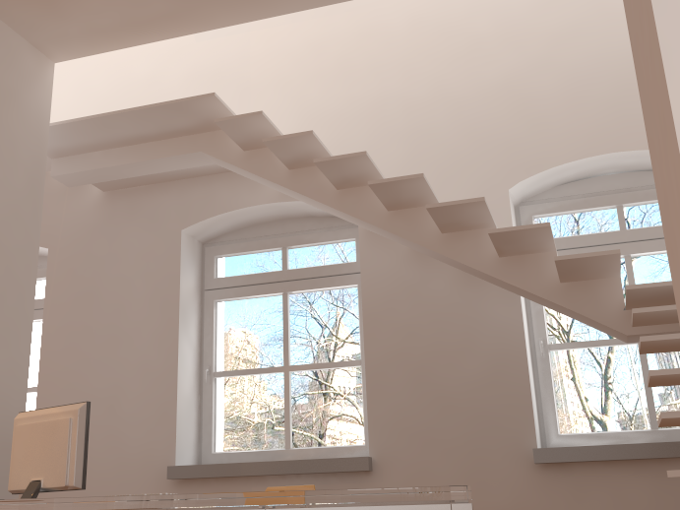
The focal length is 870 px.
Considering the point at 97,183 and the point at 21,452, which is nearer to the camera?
the point at 21,452

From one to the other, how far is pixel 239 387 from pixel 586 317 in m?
4.15

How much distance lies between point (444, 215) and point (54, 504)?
2357mm

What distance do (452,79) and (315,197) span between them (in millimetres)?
1418

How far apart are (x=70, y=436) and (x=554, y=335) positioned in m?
4.56

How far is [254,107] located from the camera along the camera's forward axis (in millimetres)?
6281

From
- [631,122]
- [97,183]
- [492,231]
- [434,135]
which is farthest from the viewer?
[97,183]

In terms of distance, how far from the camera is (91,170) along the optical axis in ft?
18.9

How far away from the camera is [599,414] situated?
7.06 meters

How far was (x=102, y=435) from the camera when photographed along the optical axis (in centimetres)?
592

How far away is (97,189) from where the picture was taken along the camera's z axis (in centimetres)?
649

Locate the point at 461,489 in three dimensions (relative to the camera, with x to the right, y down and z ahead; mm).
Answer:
(442, 858, 3275)

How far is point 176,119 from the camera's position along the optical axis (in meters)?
5.35

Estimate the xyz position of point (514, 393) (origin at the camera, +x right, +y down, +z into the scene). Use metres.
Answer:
(1.02, 0.81, 5.22)

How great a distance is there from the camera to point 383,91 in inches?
237

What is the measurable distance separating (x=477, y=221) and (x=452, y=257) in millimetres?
267

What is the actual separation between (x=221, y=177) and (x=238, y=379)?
248 cm

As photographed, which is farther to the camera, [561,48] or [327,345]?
[327,345]

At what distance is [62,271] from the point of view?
20.9 ft

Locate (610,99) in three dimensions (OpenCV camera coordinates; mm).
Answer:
(1702, -977, 5529)

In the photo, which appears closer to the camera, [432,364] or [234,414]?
[432,364]

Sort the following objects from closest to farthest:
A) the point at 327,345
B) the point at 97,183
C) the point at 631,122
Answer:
the point at 631,122
the point at 97,183
the point at 327,345

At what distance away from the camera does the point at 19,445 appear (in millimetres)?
4036
